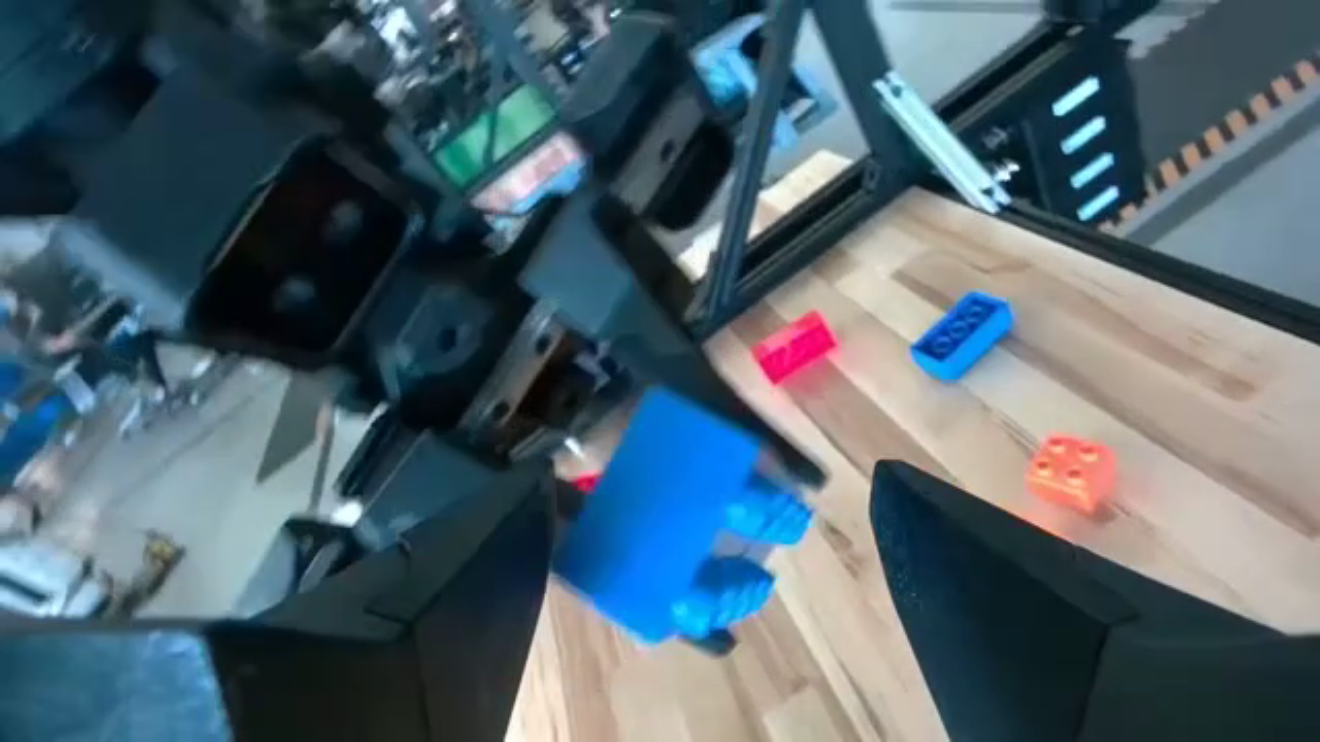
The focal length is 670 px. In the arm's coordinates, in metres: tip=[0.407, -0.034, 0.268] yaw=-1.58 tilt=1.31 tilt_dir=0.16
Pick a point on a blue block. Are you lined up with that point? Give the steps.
Blue block: pixel (974, 326)
Going straight down, the gripper lands: below the image
Error right in the image ~ 0.076 m
Error up in the image ~ 0.314 m
Image right, in the arm's axes = (cos(yaw), sin(yaw)) = (cos(-1.58), sin(-1.58)) = (-0.009, -1.000)
Image up, in the arm's axes = (-sin(yaw), cos(yaw)) = (1.000, -0.009)
Move = error right * image right + error up * image up = 0.076 * (-0.009, -1.000) + 0.314 * (1.000, -0.009) = (0.313, -0.079) m
New position = tip + move = (0.407, -0.034) + (0.313, -0.079) = (0.720, -0.113) m
Distance to move = sqrt(0.313**2 + (-0.079)**2) = 0.323 m
Lined up (within 0.02 m)? 0.323 >= 0.02, so no
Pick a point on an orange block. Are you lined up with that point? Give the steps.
Orange block: pixel (1069, 473)
Going straight down, the gripper lands: below the image
Error right in the image ~ 0.075 m
Error up in the image ~ 0.174 m
Image right, in the arm's axes = (cos(yaw), sin(yaw)) = (cos(-1.58), sin(-1.58)) = (-0.009, -1.000)
Image up, in the arm's axes = (-sin(yaw), cos(yaw)) = (1.000, -0.009)
Move = error right * image right + error up * image up = 0.075 * (-0.009, -1.000) + 0.174 * (1.000, -0.009) = (0.173, -0.077) m
New position = tip + move = (0.407, -0.034) + (0.173, -0.077) = (0.580, -0.111) m
Distance to move = sqrt(0.173**2 + (-0.077)**2) = 0.189 m
Lined up (within 0.02 m)? 0.189 >= 0.02, so no
